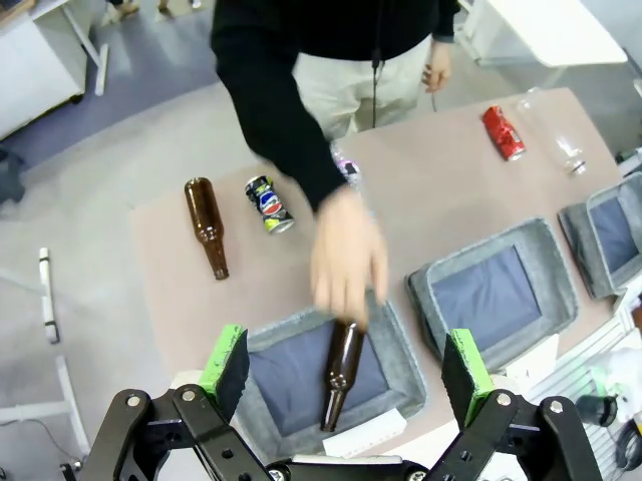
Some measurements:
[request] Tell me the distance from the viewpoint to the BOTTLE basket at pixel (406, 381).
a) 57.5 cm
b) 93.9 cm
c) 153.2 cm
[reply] a) 57.5 cm
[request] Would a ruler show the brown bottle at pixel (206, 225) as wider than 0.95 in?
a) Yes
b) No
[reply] a) Yes
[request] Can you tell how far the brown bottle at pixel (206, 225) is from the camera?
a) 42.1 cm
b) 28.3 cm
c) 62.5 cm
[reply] c) 62.5 cm
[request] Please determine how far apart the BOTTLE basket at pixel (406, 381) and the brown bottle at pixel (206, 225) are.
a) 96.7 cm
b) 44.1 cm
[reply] b) 44.1 cm
